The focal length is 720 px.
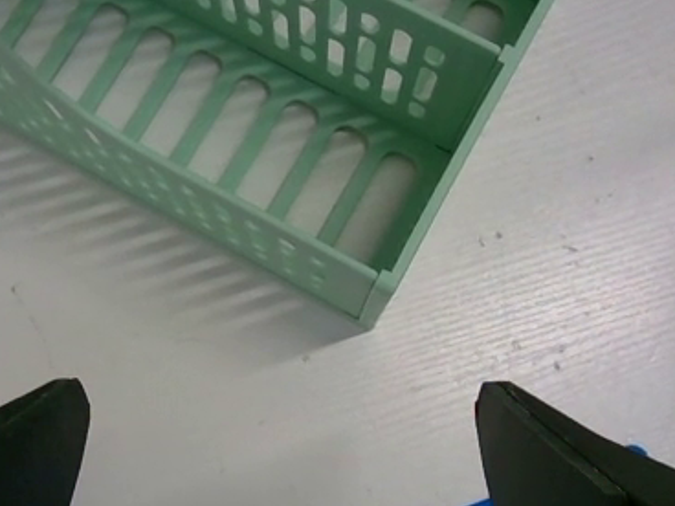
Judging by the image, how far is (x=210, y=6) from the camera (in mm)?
289

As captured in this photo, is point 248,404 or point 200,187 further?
point 248,404

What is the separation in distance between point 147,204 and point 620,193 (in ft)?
0.639

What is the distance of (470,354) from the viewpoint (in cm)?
28.5

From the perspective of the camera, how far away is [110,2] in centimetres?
31.2

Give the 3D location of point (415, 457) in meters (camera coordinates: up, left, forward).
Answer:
(-0.079, -0.030, 0.274)

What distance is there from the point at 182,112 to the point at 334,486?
0.165m

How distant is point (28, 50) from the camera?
30.8 cm

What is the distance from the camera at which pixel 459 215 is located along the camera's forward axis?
11.75 inches

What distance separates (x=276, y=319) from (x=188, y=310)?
36 mm

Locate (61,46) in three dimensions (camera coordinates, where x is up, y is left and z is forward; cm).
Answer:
(8.8, 11.8, 30.8)

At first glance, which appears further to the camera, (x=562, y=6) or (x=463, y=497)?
(x=562, y=6)

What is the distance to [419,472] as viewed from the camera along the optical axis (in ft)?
0.896

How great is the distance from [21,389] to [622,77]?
0.280 metres

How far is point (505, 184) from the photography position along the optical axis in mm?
302

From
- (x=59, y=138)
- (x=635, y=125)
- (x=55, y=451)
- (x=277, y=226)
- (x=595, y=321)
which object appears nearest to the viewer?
(x=55, y=451)

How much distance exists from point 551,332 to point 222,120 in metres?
0.160

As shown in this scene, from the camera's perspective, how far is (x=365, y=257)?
0.291m

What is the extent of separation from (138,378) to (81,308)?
0.121ft

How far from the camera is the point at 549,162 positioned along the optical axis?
30.5 cm

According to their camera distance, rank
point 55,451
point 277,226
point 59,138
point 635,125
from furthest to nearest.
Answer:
point 635,125
point 59,138
point 277,226
point 55,451

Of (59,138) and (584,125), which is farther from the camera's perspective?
(584,125)

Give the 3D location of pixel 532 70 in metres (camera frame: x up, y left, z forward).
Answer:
(0.077, -0.082, 0.314)
